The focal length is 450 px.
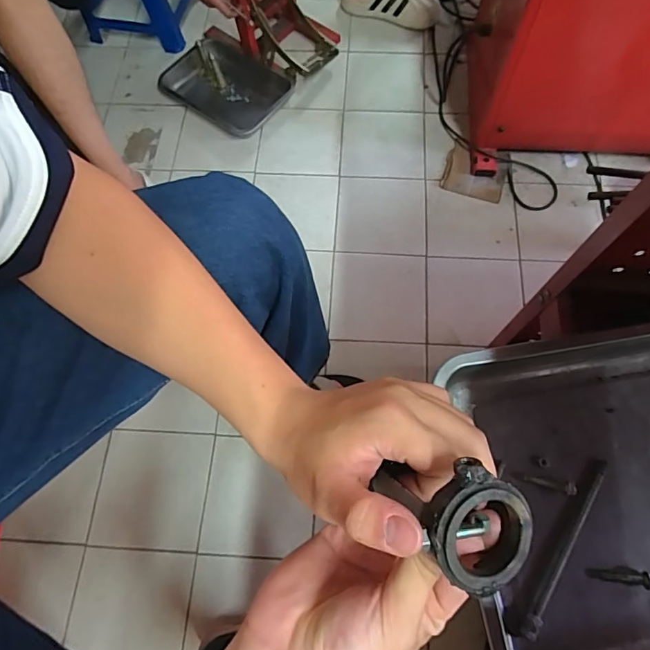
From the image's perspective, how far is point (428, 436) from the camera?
236mm

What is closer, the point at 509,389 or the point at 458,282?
the point at 509,389

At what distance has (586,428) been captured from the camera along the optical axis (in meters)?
0.447

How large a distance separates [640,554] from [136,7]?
1542 millimetres

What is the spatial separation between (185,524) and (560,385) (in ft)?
2.245

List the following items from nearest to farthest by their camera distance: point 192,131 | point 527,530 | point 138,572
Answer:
point 527,530
point 138,572
point 192,131

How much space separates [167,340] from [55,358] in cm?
13.9

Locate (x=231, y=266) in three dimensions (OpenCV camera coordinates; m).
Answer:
(-0.079, -0.051, 0.387)

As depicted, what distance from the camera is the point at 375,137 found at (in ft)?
3.464

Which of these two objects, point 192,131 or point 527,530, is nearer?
point 527,530

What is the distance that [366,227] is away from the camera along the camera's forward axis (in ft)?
3.238

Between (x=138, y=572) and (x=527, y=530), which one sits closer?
(x=527, y=530)

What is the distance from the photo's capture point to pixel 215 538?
826 millimetres

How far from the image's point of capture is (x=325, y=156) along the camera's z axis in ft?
3.440

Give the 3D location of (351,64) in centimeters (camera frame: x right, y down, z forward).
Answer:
(6.9, -66.4, 112.0)

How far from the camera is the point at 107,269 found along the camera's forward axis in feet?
0.983

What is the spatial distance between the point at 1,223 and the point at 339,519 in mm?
258

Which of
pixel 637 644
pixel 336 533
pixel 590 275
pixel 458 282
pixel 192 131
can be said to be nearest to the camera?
pixel 336 533

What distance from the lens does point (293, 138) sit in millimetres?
1078

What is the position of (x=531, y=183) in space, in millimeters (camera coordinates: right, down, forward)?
(462, -320, 983)

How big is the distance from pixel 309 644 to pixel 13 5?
96.5 centimetres

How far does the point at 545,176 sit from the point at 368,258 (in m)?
0.445

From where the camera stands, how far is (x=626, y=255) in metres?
0.440
